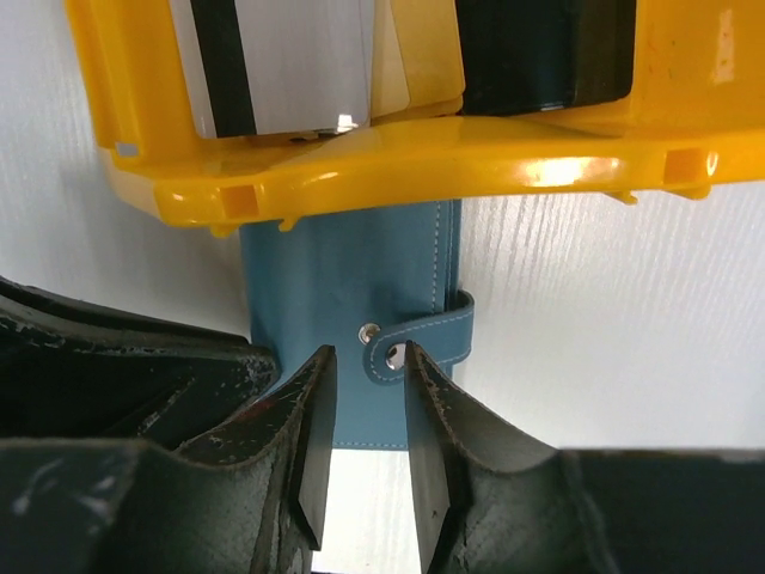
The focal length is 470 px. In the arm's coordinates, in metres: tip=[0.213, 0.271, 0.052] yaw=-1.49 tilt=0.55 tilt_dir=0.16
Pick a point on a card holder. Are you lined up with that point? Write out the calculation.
Card holder: at (349, 278)
Spot straight below the gripper: (373, 332)
Error right in the image ≈ -0.009 m
Error up in the image ≈ 0.019 m
Image right, in the arm's axes = (cos(yaw), sin(yaw)) = (cos(-1.49), sin(-1.49)) = (0.081, -0.997)
Image up, in the arm's axes = (-sin(yaw), cos(yaw)) = (0.997, 0.081)
Move = error right * image right + error up * image up = -0.009 * (0.081, -0.997) + 0.019 * (0.997, 0.081) = (0.018, 0.011) m
Goal = tip + move = (0.213, 0.271) + (0.018, 0.011) = (0.231, 0.282) m
Distance to move = sqrt(0.018^2 + 0.011^2) = 0.021 m
Lined up (within 0.02 m)? 0.021 >= 0.02, so no
